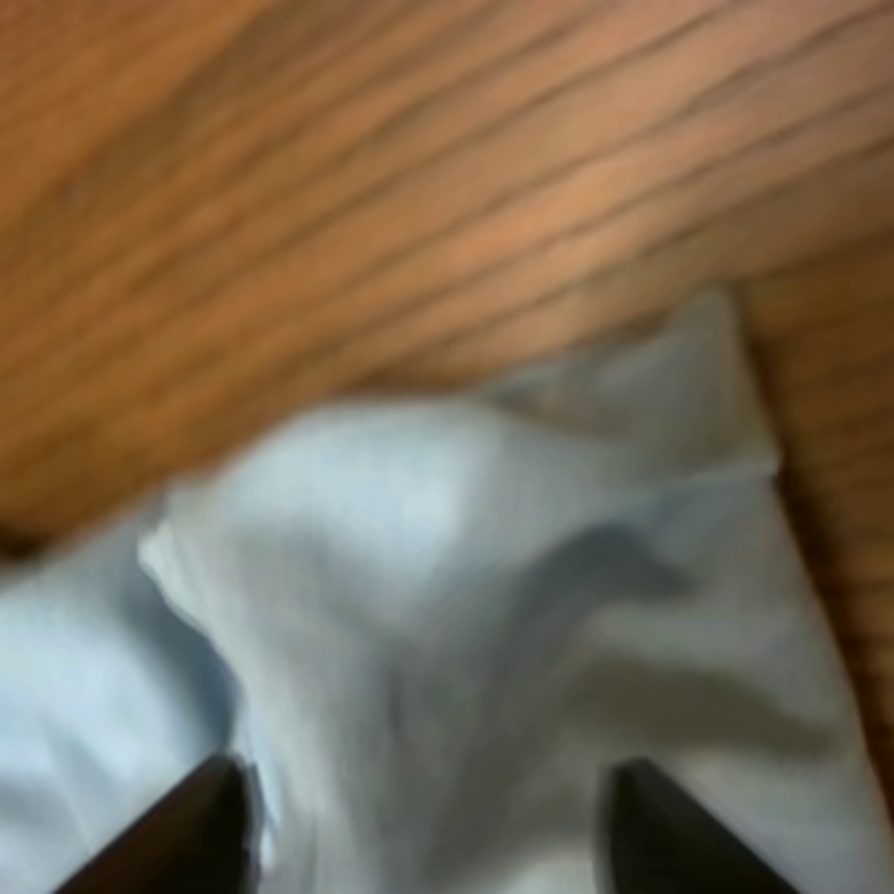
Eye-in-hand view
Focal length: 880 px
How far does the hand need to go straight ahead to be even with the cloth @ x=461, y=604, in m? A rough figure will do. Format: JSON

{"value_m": 0.07}

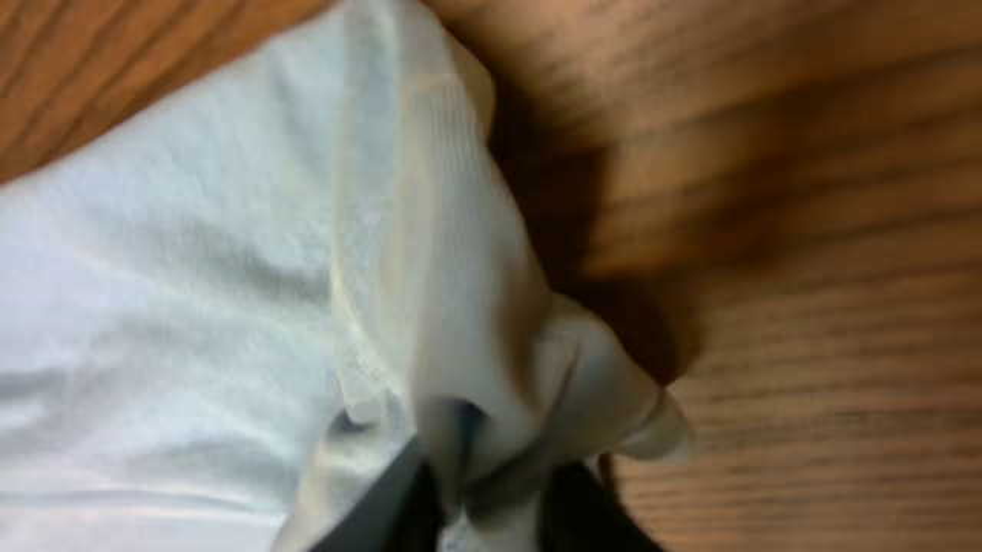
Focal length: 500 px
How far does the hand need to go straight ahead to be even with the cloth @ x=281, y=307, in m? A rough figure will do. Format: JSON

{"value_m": 0.05}

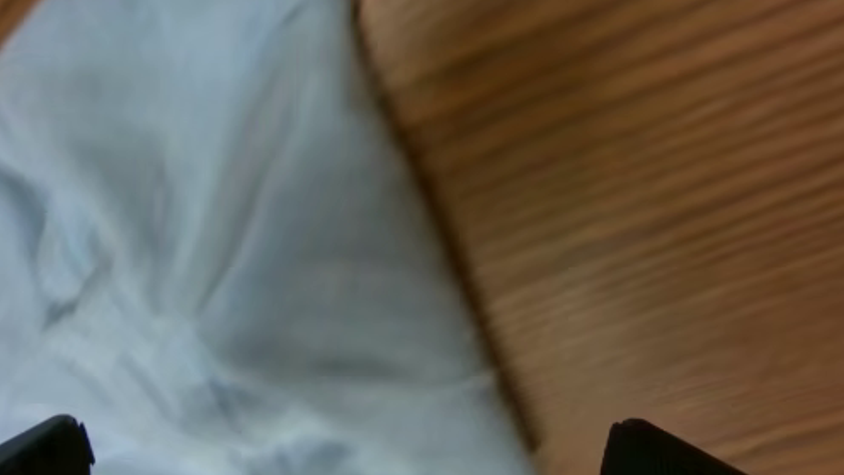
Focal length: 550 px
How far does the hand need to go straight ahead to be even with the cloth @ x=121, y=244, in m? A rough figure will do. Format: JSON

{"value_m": 0.10}

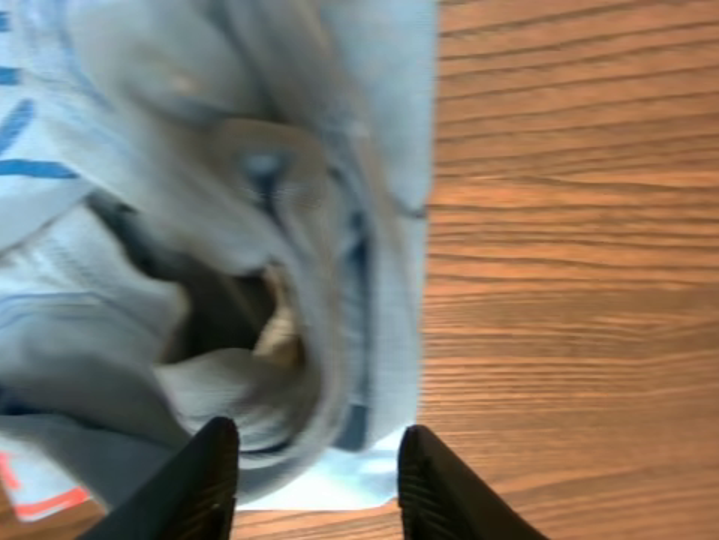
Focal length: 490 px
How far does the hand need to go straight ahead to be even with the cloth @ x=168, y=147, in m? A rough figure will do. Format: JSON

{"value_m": 0.09}

